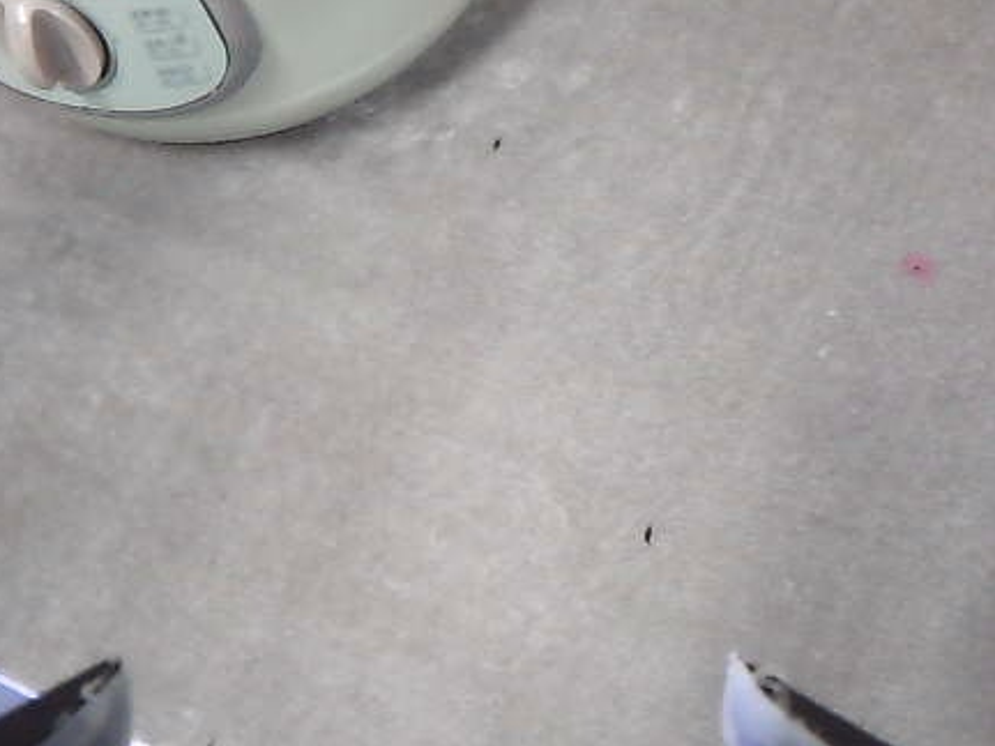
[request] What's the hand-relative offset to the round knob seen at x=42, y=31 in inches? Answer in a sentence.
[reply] You'd move 4.9 inches to the left, 3.4 inches up and 9.4 inches forward.
